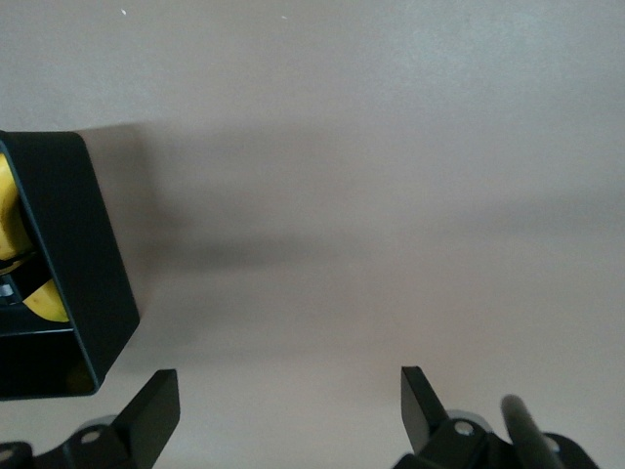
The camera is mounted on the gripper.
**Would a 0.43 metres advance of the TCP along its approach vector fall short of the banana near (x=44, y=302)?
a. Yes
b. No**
b.

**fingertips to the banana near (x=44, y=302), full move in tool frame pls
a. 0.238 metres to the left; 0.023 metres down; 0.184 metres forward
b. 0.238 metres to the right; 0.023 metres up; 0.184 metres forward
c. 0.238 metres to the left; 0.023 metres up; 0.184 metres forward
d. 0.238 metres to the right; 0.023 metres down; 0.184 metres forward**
a.

